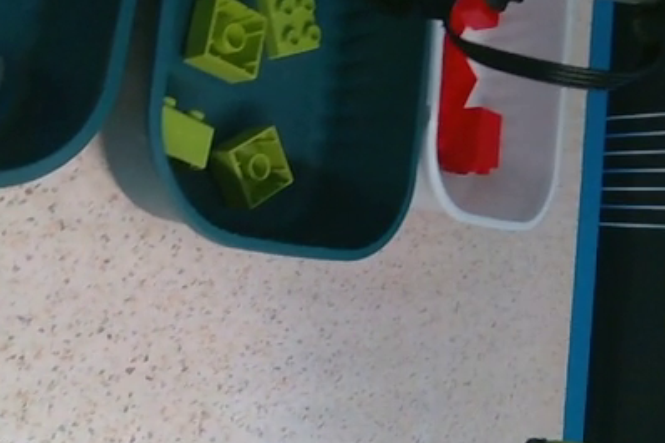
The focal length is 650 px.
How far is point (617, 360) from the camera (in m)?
0.657
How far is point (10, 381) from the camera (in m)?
0.275
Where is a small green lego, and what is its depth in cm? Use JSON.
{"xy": [251, 166], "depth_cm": 32.4}
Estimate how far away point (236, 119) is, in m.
0.342
